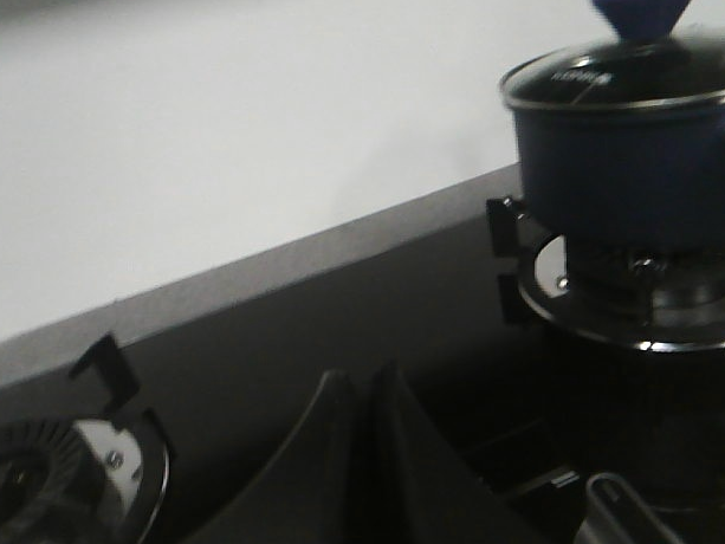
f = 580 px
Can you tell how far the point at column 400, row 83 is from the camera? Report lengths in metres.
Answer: 0.569
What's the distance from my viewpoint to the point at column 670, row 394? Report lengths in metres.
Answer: 0.309
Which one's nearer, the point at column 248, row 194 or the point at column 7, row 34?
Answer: point at column 7, row 34
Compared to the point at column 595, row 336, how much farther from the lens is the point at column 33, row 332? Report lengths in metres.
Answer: 0.170
